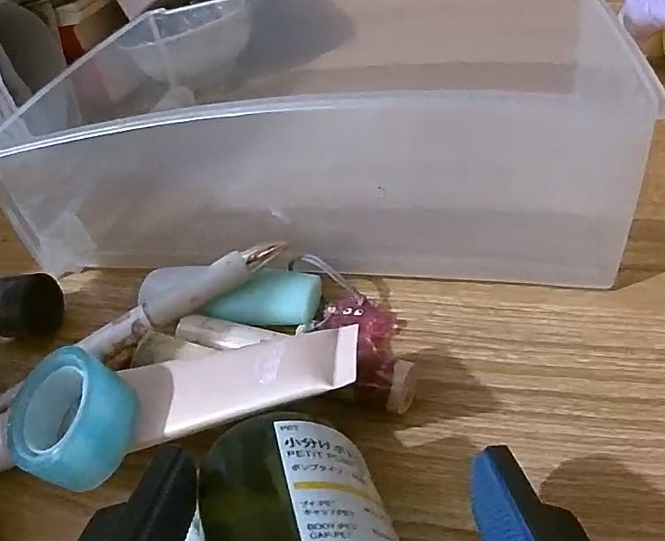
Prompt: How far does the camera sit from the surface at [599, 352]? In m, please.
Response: 0.16

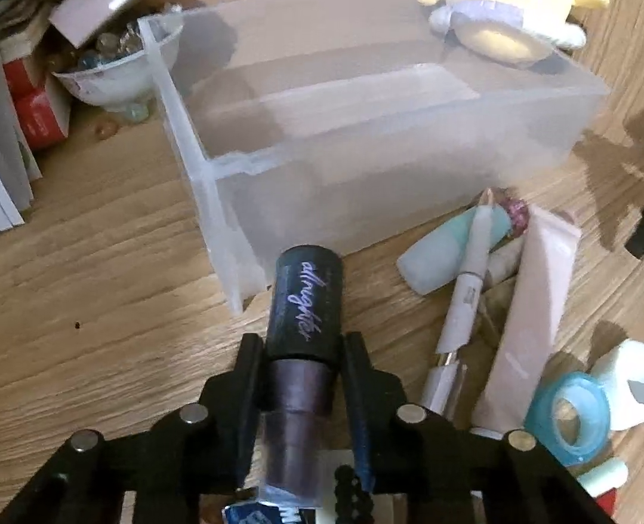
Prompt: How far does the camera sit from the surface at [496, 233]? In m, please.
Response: 0.17

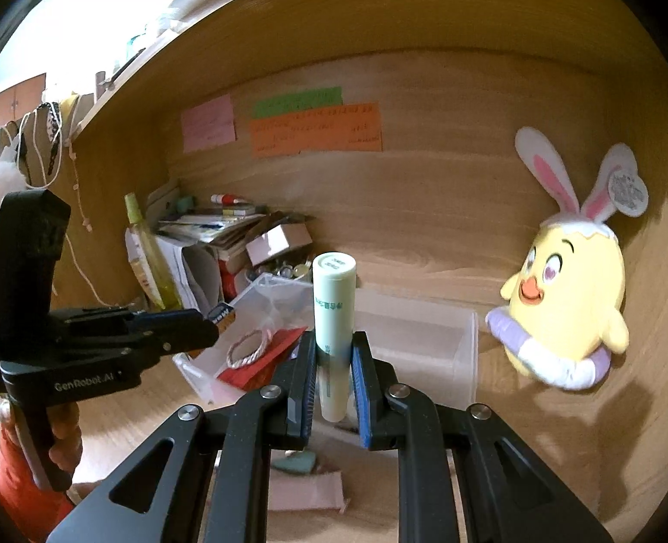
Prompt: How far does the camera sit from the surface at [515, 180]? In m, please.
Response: 0.26

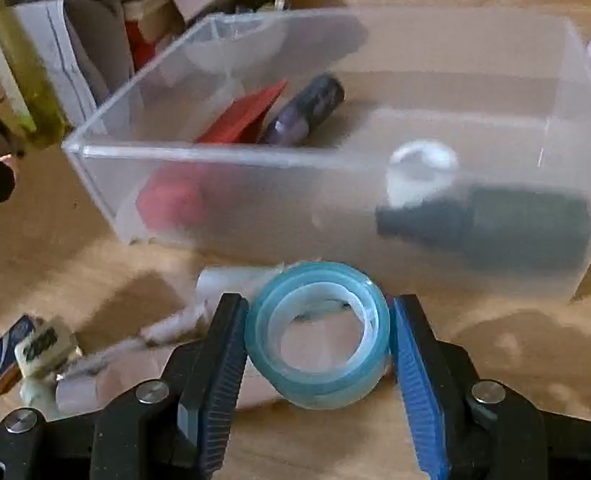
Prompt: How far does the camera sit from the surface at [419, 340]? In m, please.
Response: 0.10

